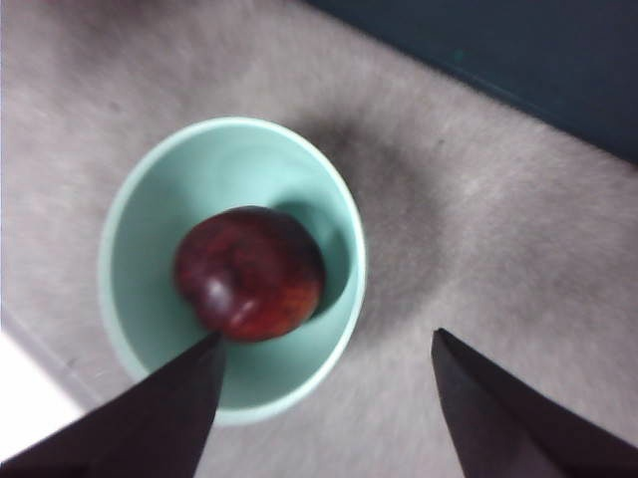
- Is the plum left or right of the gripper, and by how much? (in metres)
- Left 0.031 m.
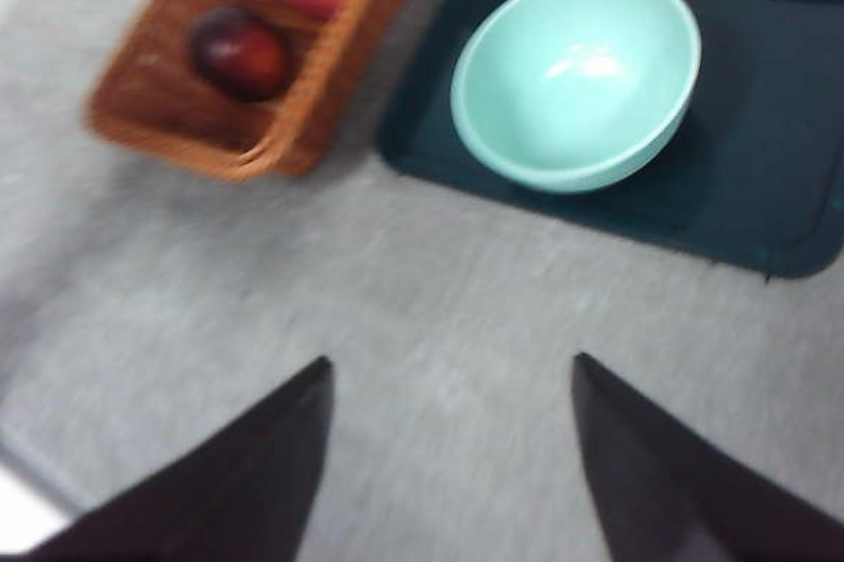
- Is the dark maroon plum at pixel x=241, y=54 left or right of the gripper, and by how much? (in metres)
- Left 0.136 m.
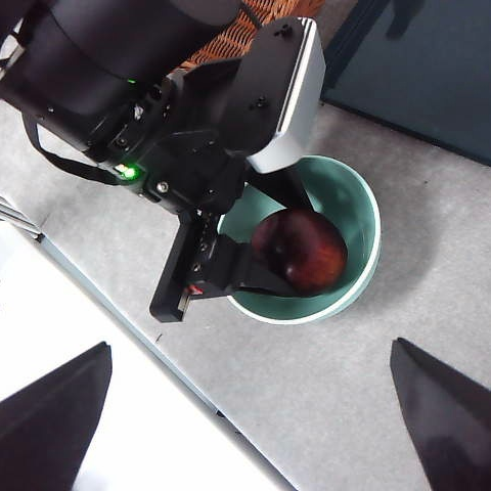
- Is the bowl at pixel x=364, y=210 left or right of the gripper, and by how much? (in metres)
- Right 0.074 m.
